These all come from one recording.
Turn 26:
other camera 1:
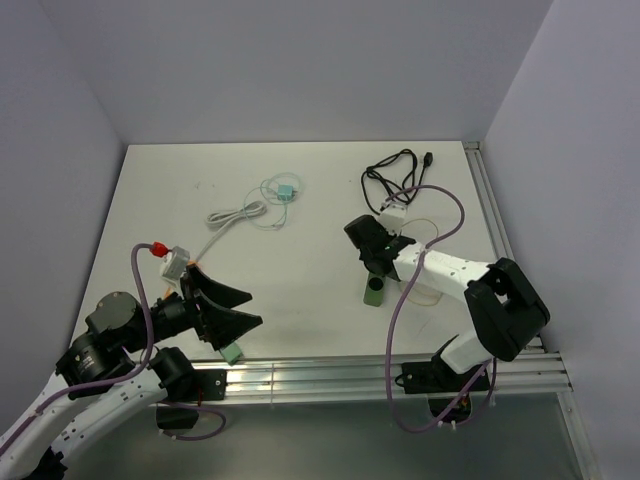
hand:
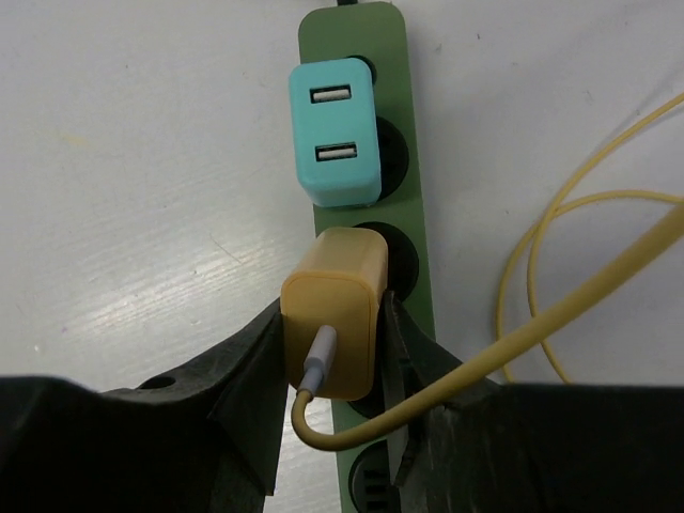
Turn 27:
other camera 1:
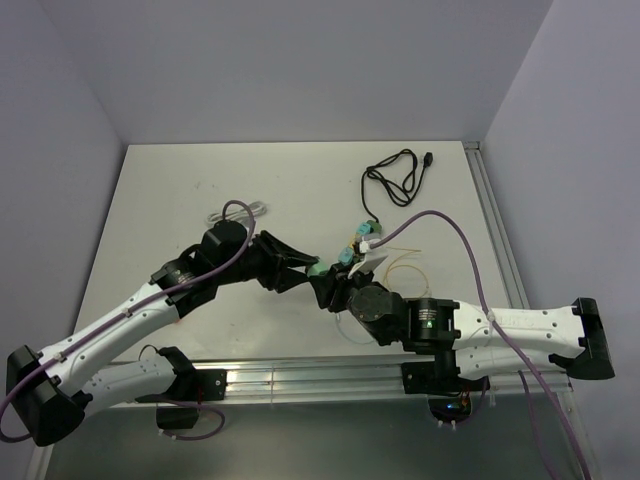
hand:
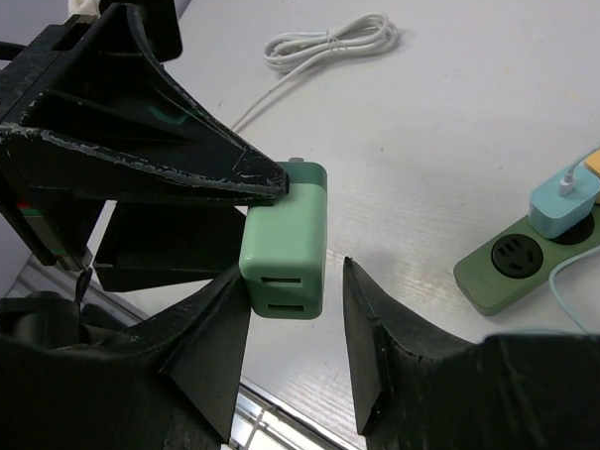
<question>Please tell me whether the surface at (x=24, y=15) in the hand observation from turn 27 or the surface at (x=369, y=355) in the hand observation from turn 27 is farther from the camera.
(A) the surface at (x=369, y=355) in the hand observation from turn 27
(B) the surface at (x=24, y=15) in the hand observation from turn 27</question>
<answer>(B) the surface at (x=24, y=15) in the hand observation from turn 27</answer>
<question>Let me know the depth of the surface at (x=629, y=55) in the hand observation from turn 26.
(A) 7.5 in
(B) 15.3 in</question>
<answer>(A) 7.5 in</answer>
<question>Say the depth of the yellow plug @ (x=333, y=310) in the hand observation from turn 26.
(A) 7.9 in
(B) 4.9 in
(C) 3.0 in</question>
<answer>(B) 4.9 in</answer>
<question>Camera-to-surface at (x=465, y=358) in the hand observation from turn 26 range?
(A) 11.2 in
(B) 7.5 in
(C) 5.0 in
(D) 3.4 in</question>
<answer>(B) 7.5 in</answer>
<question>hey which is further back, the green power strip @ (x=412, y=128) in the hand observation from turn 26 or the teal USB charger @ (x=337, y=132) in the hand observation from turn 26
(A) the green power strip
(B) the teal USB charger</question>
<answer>(A) the green power strip</answer>
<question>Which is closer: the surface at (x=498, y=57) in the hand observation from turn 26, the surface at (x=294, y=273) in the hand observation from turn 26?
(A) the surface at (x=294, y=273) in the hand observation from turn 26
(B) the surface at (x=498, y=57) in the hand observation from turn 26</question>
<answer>(A) the surface at (x=294, y=273) in the hand observation from turn 26</answer>
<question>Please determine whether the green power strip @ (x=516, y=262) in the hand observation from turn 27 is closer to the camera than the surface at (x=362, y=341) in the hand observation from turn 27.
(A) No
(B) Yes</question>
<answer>(A) No</answer>
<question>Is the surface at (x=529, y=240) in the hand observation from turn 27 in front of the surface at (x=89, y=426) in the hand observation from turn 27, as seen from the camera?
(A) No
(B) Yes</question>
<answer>(A) No</answer>
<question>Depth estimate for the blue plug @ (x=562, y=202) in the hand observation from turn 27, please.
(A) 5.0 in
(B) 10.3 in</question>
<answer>(B) 10.3 in</answer>
